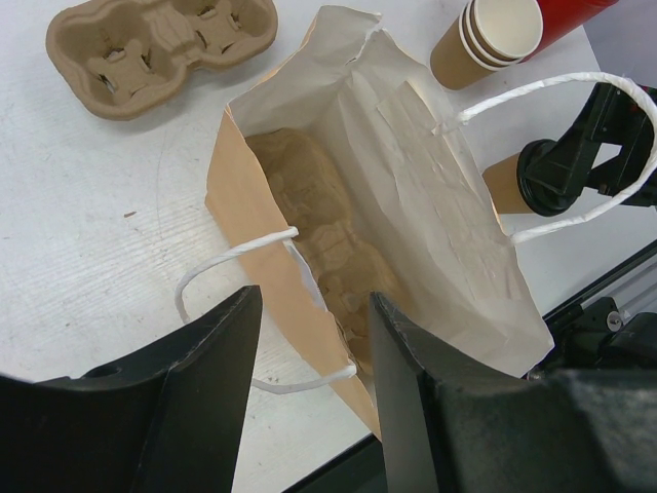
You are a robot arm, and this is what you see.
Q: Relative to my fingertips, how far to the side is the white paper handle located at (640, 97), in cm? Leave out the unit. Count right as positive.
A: 25.7
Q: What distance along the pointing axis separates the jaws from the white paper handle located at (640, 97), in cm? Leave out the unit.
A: 22.5
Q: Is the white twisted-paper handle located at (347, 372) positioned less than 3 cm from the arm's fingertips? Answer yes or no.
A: No
